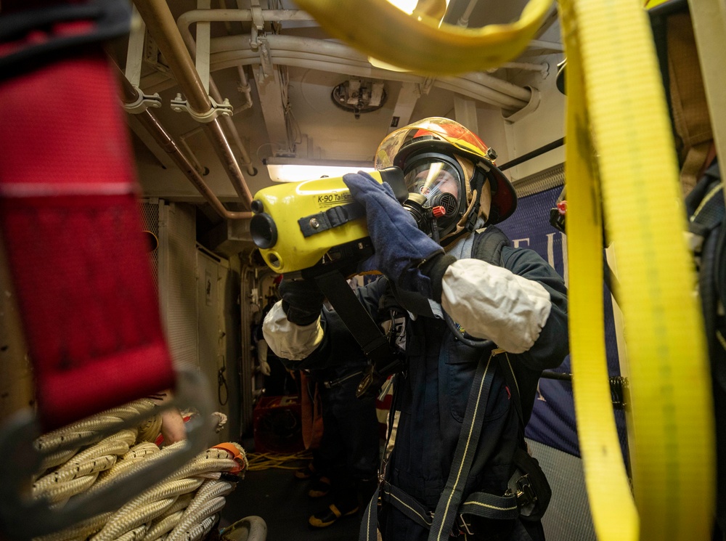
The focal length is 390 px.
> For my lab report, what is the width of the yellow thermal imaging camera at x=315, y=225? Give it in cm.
Approx. 15.1 cm.
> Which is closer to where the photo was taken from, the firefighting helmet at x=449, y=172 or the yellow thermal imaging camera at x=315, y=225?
The yellow thermal imaging camera.
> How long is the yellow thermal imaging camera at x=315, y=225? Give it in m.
Approx. 0.261 m.
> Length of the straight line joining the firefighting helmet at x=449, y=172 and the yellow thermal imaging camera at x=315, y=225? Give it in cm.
Approx. 38.6 cm.
